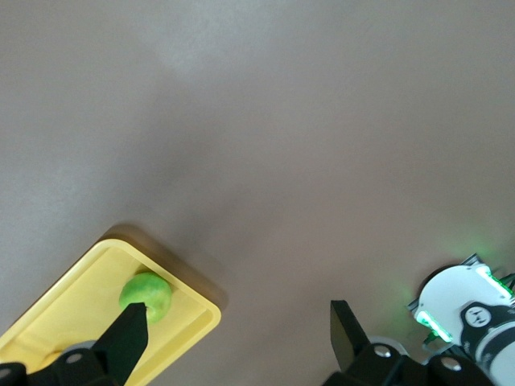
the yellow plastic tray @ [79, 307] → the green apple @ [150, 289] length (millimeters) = 165
